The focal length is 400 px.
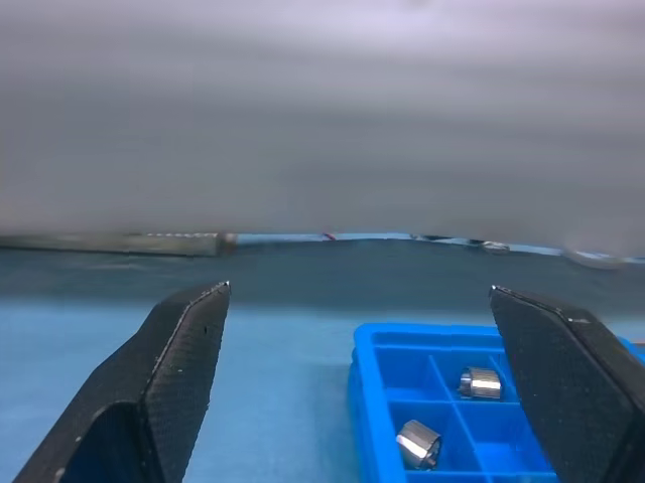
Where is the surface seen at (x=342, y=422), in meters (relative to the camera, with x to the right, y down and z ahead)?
(0.014, 0.131, 0.292)

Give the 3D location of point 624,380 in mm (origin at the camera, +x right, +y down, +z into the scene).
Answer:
(48, 22, 63)

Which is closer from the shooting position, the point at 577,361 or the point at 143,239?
the point at 577,361

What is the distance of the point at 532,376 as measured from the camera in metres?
0.084

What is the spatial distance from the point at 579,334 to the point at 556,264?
25.31 inches

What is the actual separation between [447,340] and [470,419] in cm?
6.4

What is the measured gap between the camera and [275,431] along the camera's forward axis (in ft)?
0.925

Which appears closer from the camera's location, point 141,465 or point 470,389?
point 141,465

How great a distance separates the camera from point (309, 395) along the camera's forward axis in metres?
0.317

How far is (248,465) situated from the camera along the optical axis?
0.254 metres

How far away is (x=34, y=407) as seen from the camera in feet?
0.948

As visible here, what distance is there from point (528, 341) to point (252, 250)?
0.544 metres

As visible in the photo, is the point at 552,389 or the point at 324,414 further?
the point at 324,414

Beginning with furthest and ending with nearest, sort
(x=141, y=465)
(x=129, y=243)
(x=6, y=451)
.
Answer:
(x=129, y=243) → (x=6, y=451) → (x=141, y=465)

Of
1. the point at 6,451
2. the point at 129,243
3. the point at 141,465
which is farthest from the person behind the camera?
the point at 129,243

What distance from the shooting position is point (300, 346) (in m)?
0.380

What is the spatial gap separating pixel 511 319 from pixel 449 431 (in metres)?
0.195

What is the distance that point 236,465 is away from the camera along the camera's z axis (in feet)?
0.833

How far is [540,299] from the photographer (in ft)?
0.287

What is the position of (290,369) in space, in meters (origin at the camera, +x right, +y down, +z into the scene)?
(-0.029, 0.109, 0.347)

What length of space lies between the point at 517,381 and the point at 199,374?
7.1 cm

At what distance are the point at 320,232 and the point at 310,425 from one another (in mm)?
380

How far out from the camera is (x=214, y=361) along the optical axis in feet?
0.301
